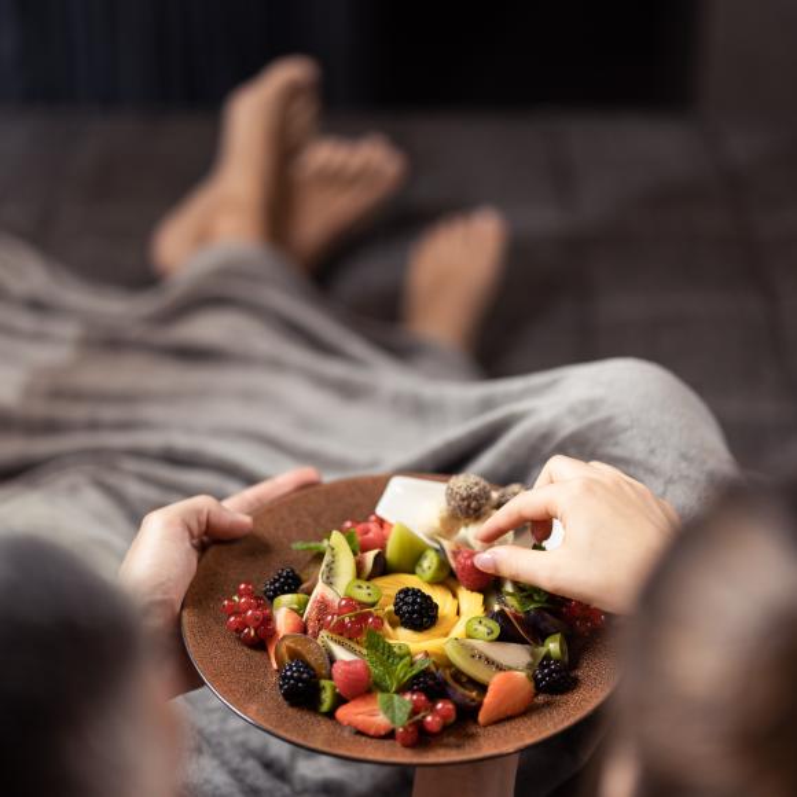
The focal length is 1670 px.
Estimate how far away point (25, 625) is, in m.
0.867
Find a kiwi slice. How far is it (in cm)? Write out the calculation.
Position in the image: (491, 657)
Edges: (445, 654), (540, 658)
Span in pixels = √((540 − 445)² + (658 − 654)²) = 95 px
Physical span ≈ 5.9 cm
Distance from the camera = focal length × physical span / span in pixels = 1670 × 5.9 / 95 = 103.7 cm
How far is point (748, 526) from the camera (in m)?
0.839
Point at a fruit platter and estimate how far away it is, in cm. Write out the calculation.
Position in the image: (392, 627)
Edges: (190, 590), (614, 676)
Span in pixels = √((614 − 190)² + (676 − 590)²) = 433 px
Physical span ≈ 27.8 cm
Distance from the camera = focal length × physical span / span in pixels = 1670 × 27.8 / 433 = 107.2 cm
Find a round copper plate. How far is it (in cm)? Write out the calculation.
Position in the image: (311, 727)
Edges: (195, 579), (550, 735)
Span in pixels = √((550 − 195)² + (735 − 579)²) = 388 px
Physical span ≈ 24.5 cm
Distance from the camera = focal length × physical span / span in pixels = 1670 × 24.5 / 388 = 105.5 cm
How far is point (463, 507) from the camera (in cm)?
113.0
